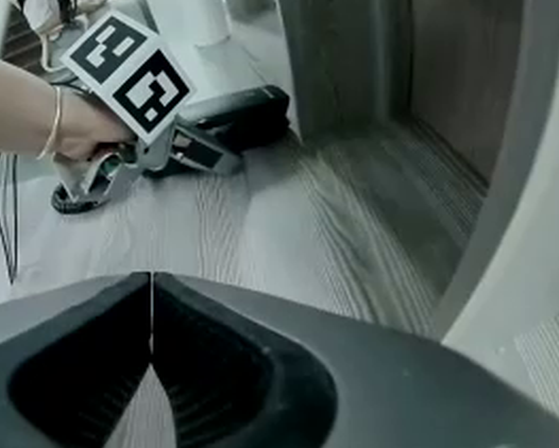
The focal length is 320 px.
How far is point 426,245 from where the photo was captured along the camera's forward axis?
0.26m

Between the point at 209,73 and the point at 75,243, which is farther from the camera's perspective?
the point at 209,73

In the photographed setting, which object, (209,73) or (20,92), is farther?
(209,73)

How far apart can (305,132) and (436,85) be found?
0.14m

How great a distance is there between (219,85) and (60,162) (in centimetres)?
33.0

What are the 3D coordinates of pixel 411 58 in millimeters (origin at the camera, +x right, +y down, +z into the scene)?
(152, -164, 326)

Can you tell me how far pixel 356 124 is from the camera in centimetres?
36.8

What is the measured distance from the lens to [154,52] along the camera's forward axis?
190mm

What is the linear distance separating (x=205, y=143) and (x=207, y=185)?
5.6 centimetres

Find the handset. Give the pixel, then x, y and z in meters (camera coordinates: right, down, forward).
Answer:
[245,119], at (-0.033, -0.109, 0.334)

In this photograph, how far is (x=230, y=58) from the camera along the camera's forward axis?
56.8 centimetres

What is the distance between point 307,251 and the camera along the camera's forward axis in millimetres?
274

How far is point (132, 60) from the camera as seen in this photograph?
0.603 ft

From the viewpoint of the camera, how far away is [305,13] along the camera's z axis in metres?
0.26

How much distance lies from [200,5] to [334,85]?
0.45m

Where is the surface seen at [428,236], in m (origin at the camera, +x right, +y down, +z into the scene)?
(0.115, 0.013, 0.266)

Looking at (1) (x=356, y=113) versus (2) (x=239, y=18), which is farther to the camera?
(2) (x=239, y=18)

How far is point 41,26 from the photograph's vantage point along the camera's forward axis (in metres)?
1.01
